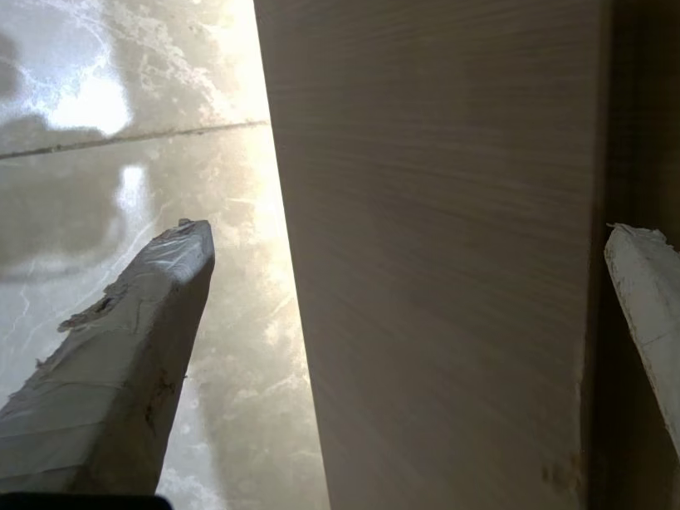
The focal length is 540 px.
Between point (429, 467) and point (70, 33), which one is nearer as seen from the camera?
point (429, 467)

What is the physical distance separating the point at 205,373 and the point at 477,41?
0.524m

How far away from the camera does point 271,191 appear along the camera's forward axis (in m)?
0.620

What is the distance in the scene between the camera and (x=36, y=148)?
0.506 meters

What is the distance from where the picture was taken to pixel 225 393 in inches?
25.35

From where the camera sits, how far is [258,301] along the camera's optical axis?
639 millimetres

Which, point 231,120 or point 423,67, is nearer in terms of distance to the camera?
point 423,67

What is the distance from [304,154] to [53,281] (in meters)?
0.326

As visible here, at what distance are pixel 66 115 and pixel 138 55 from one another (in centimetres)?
8.8

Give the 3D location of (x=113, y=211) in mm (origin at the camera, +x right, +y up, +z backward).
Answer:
(-225, 43, -546)

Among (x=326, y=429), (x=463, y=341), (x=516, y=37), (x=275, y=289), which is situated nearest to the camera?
(x=516, y=37)

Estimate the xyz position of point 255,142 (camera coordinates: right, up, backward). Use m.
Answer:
(-0.093, 0.123, -0.598)

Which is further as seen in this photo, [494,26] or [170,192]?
[170,192]

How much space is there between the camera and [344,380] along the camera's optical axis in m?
0.387

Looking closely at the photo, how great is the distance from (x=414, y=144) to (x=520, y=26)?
0.077m

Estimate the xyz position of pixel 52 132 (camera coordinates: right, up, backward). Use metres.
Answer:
(-0.264, 0.113, -0.509)

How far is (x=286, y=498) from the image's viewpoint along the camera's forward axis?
71.7 centimetres

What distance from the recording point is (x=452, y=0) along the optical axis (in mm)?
201

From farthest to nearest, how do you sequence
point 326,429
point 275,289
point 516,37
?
point 275,289 > point 326,429 > point 516,37

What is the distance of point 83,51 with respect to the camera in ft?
1.665

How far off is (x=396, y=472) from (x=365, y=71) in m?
0.249

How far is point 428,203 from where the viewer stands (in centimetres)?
24.6

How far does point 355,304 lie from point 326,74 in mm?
138
